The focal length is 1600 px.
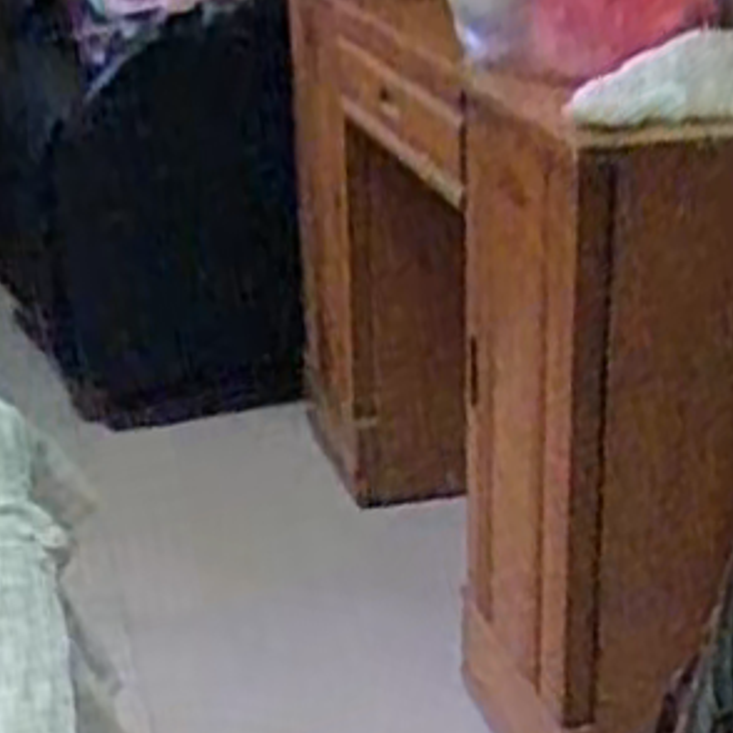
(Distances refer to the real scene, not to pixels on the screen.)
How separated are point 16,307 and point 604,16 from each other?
169.9 cm

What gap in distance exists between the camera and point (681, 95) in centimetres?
119.0

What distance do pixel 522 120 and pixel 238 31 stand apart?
80.0cm

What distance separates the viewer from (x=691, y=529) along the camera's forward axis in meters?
1.29

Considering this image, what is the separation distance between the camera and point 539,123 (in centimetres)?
126.6

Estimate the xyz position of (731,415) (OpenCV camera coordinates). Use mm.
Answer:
(293, 38, 1269)

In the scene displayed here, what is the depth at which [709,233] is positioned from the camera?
1197 millimetres

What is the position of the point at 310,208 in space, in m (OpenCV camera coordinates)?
(-0.061, -0.178, 1.867)

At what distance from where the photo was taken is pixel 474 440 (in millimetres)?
1415

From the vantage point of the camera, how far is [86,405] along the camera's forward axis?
9.605 feet

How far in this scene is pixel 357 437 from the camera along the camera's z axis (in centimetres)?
195.8

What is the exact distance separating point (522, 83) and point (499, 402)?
0.27 m

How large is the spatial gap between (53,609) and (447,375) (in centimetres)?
120.5

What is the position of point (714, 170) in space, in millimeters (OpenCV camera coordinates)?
(255, -143, 1175)

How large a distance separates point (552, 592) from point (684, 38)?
0.45m

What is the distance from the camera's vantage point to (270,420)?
211.2cm

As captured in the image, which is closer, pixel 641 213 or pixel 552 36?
pixel 641 213

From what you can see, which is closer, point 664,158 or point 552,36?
point 664,158

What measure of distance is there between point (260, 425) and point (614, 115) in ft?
3.32

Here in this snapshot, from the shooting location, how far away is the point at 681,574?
1315 mm
